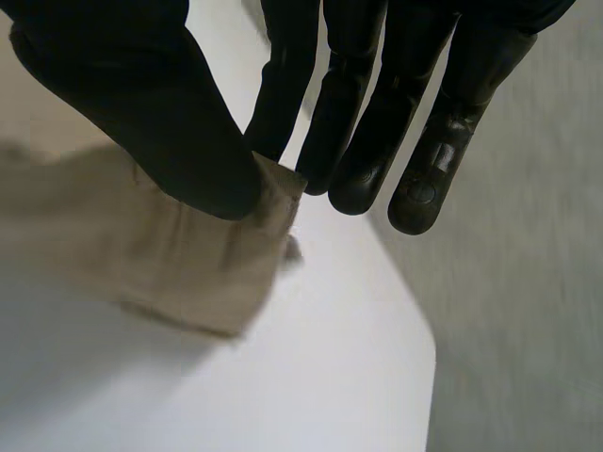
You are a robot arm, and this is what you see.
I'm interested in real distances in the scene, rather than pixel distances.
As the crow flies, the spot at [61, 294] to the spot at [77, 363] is 3.5 centimeters.
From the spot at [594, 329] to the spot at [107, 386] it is 65.6 centimeters.
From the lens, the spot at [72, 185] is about 21.3 centimeters away.
